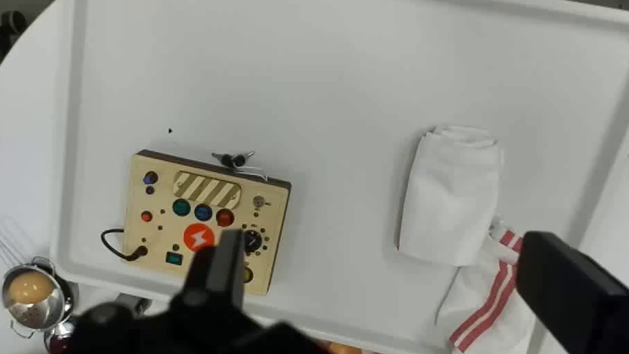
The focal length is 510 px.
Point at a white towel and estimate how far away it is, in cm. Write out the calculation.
Location: (450, 204)
Edges: (438, 262), (465, 126)
Size in the image = √((465 - 438)² + (262 - 126)²) = 139 px
Actual size ≈ 16.0 cm
Depth = focal length × actual size / size in the image = 510 × 16.0 / 139 = 58.7 cm
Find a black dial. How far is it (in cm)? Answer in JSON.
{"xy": [253, 233], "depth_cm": 61.8}
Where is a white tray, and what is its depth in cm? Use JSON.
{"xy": [297, 58], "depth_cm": 58.7}
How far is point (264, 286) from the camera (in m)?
0.63
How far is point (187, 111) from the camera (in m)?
0.62
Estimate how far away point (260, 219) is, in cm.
61.2
